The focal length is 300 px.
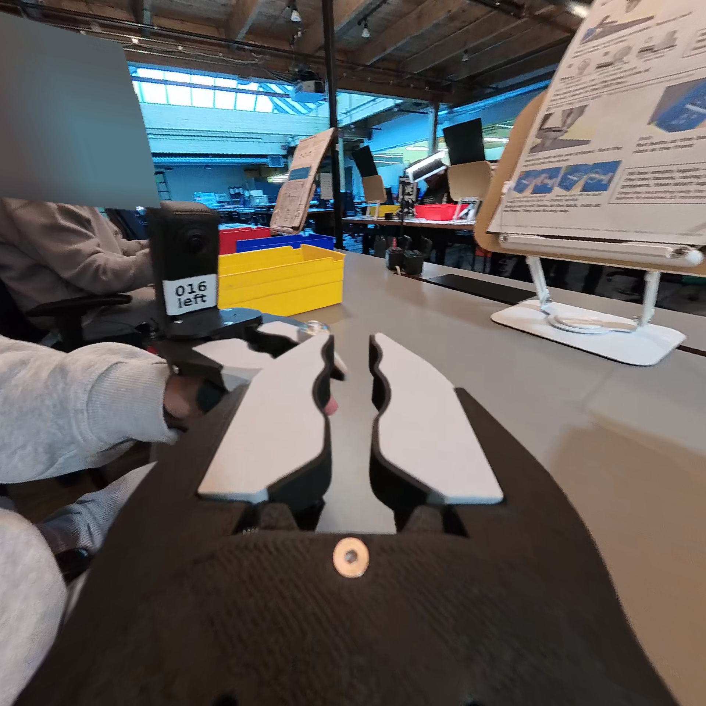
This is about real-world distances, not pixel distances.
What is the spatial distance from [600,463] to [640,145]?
366 mm

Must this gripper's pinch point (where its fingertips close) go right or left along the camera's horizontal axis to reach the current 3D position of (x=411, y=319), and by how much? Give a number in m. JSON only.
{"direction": "right", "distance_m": 0.109}

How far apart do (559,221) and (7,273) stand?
1.238 m

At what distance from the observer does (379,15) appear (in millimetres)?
4613

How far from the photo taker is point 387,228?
2.774m

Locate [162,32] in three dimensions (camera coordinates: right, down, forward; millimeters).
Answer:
(-2603, -4380, 4044)

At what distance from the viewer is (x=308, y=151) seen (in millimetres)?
1364

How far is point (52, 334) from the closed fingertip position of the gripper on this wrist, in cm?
125.2

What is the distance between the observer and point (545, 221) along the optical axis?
16.12 inches

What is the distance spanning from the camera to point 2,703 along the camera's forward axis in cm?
13.8

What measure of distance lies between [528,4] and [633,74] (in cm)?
614.6

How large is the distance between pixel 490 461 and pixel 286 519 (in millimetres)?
49

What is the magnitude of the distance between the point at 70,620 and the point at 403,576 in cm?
5.2

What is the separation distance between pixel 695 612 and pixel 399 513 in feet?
0.711

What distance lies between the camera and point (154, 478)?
0.067 meters

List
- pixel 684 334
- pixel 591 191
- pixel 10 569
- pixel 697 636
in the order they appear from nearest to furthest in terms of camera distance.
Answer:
pixel 697 636, pixel 10 569, pixel 591 191, pixel 684 334

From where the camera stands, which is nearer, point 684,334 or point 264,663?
point 264,663

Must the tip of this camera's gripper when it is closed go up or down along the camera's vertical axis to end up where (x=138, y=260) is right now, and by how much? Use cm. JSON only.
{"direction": "up", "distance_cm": 27.4}

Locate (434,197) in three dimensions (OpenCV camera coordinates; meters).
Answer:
(0.853, -1.627, 3.103)

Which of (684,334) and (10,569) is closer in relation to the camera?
(10,569)

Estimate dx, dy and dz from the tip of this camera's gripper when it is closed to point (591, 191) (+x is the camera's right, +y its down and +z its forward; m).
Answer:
(0.301, -0.196, 0.227)

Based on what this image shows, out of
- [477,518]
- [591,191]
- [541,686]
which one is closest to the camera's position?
[541,686]

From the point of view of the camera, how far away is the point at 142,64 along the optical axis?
4347 millimetres

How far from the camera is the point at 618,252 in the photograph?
13.49 inches

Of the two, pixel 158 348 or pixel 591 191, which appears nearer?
pixel 158 348

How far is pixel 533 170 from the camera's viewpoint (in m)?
0.430

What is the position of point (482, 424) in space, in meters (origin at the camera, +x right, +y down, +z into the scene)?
(0.036, 0.020, 0.083)
